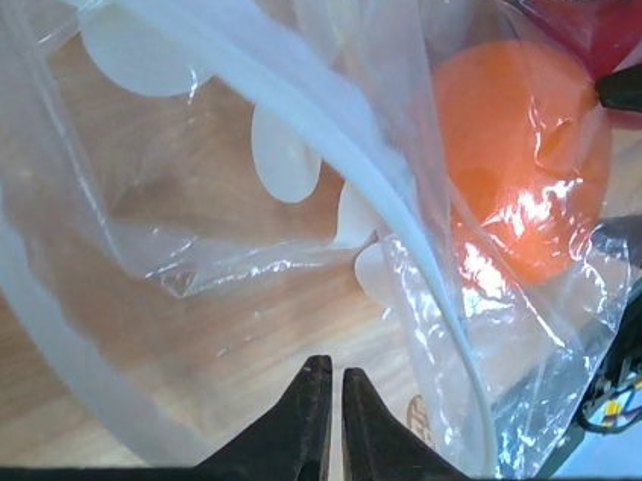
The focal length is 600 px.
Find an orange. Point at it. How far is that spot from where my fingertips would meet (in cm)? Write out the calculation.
Where the fingertips would meet: pixel (334, 375), depth ~ 14.9 cm
Orange: pixel (525, 128), depth ~ 15.8 cm
Ahead = object depth - fingertip depth = 15.8 - 14.9 = 0.9 cm
Right of the fingertips ~ 5.1 cm
Down from the fingertips ~ -6.5 cm
Total distance = sqrt(ahead**2 + right**2 + down**2) = sqrt(0.9**2 + 5.1**2 + (-6.5)**2) = 8.3 cm
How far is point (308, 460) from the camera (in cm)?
8.6
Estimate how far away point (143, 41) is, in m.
0.126
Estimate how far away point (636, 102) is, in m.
0.158
